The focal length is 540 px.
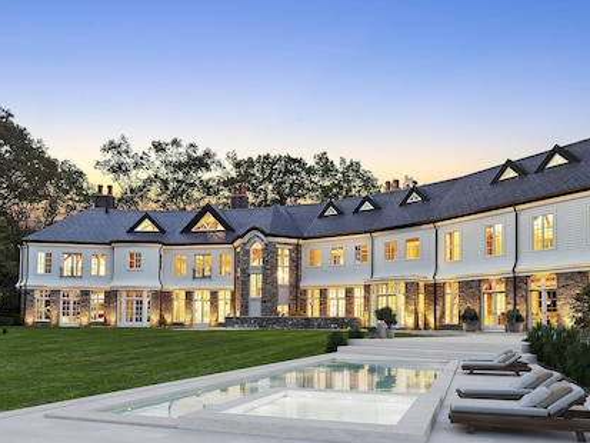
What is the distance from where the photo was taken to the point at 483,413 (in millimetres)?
6685

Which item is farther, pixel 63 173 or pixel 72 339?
pixel 63 173

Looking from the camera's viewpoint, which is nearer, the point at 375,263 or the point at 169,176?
the point at 375,263

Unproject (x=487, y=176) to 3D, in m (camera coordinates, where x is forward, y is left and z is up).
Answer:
(28.36, -10.41, 2.43)

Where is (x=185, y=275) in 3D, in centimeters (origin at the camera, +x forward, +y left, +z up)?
(3854, 767, -379)

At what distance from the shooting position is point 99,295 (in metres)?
39.1

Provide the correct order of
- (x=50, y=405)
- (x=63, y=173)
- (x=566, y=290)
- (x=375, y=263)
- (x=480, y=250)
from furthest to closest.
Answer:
1. (x=63, y=173)
2. (x=375, y=263)
3. (x=480, y=250)
4. (x=566, y=290)
5. (x=50, y=405)

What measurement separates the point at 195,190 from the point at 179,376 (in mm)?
45732

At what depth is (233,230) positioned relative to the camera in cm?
3872

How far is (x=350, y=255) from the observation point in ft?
110

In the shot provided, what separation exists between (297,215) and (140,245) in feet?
36.5

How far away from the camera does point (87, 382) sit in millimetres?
12500

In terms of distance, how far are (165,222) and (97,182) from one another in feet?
67.7

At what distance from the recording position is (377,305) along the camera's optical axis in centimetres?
3036

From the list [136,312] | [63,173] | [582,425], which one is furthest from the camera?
[63,173]

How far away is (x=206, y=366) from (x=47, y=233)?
28383 mm

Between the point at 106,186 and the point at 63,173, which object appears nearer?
the point at 106,186

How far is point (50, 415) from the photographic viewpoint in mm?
7941

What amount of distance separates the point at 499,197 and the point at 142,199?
41.6m

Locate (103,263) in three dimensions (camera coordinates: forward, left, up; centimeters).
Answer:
(3966, 1358, -304)

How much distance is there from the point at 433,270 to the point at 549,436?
22.2 meters

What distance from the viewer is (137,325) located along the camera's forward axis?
37543 millimetres

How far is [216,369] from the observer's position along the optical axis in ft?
49.3
